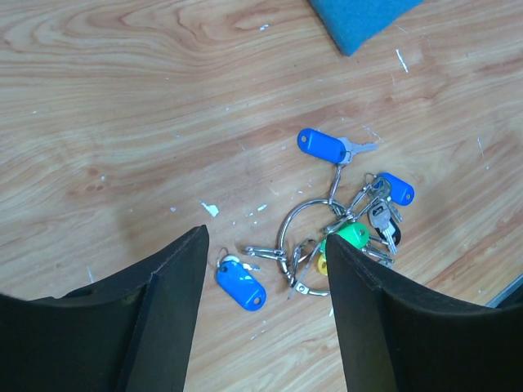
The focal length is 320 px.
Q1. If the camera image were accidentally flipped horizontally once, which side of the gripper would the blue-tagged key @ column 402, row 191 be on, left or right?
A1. left

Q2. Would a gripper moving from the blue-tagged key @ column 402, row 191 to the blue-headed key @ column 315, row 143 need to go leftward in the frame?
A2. yes

